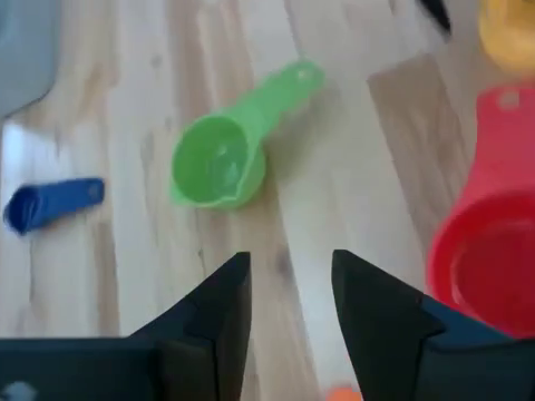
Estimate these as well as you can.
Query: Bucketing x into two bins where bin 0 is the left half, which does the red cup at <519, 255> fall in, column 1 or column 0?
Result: column 1
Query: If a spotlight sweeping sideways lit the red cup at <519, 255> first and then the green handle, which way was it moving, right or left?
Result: left
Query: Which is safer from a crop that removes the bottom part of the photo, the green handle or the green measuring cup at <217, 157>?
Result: the green handle
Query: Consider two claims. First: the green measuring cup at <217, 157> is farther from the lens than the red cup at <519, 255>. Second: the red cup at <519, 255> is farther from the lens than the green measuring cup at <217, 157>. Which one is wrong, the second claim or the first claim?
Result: the second claim
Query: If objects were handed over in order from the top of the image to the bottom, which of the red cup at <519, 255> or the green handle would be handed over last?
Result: the red cup
